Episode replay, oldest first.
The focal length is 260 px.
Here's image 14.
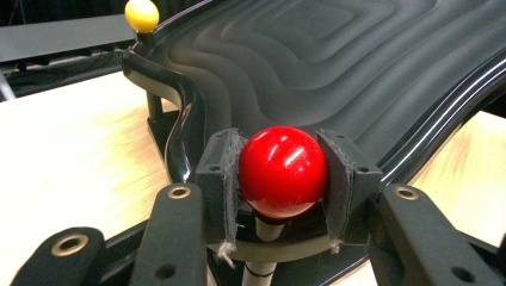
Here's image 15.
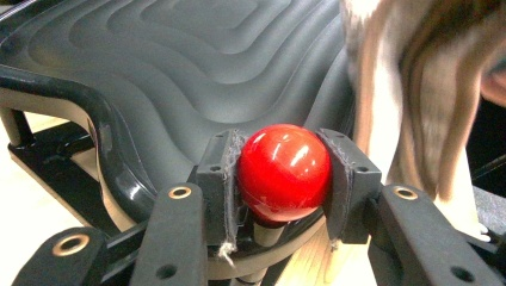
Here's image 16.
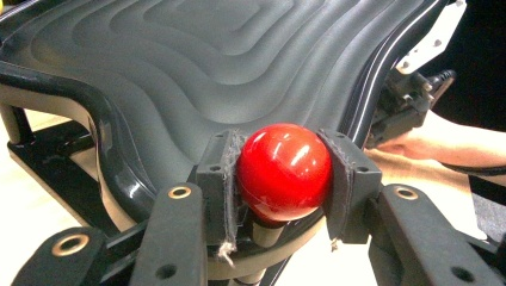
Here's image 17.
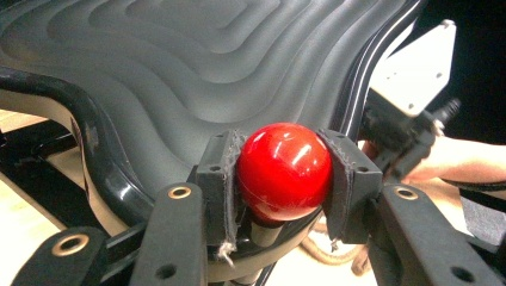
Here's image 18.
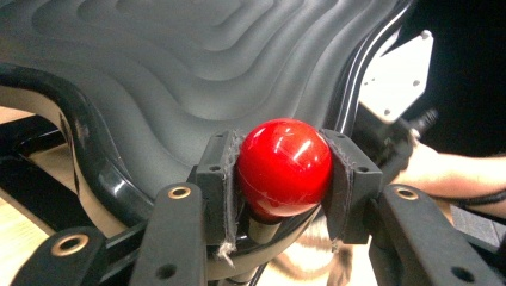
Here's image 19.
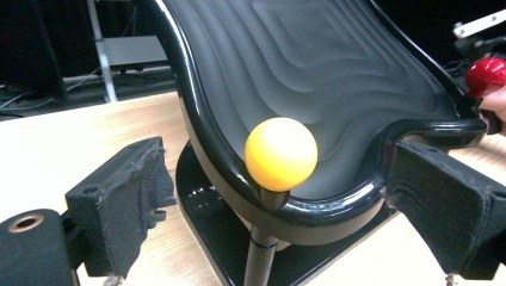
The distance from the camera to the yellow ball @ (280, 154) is 4 inches.
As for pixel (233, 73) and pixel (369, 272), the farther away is pixel (369, 272).
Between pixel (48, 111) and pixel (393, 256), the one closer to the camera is pixel (393, 256).
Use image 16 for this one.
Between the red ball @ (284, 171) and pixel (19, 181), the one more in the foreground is the red ball @ (284, 171).
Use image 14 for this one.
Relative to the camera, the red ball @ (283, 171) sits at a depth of 3 inches.
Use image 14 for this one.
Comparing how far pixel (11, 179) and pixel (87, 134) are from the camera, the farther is pixel (87, 134).
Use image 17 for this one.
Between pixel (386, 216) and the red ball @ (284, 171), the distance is 1 inch.
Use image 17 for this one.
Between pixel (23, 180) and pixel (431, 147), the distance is 14 inches.
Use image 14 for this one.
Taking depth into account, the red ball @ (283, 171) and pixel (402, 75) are 5 inches apart.
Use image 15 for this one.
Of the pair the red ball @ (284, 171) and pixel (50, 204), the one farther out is pixel (50, 204).
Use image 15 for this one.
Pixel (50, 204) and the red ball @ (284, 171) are 9 inches apart.
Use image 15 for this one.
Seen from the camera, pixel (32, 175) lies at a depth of 9 inches.
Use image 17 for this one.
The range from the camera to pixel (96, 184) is 4 inches.
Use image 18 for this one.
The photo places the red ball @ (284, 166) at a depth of 3 inches.
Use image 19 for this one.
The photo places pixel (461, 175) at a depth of 3 inches.
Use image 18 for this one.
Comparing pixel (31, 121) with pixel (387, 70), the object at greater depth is pixel (31, 121).
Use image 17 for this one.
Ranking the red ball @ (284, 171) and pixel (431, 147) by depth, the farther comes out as pixel (431, 147).
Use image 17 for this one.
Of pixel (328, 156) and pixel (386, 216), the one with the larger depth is pixel (328, 156).
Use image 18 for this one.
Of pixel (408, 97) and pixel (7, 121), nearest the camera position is pixel (408, 97).
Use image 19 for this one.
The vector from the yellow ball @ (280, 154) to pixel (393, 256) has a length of 8 inches.
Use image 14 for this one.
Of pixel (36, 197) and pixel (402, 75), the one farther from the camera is pixel (36, 197).
